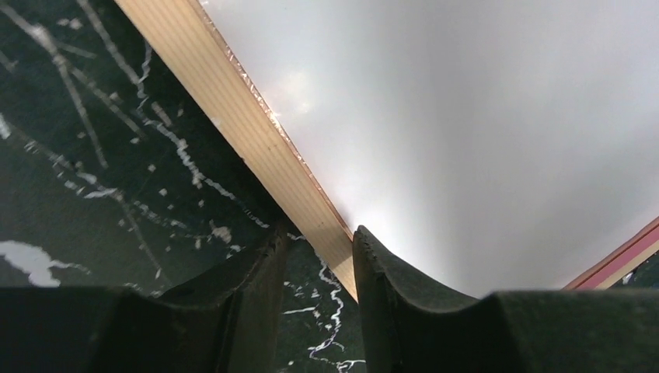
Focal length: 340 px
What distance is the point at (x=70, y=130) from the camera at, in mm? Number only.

108

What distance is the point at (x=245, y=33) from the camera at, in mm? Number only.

113

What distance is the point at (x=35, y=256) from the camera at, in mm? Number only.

122

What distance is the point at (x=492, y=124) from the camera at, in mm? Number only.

172

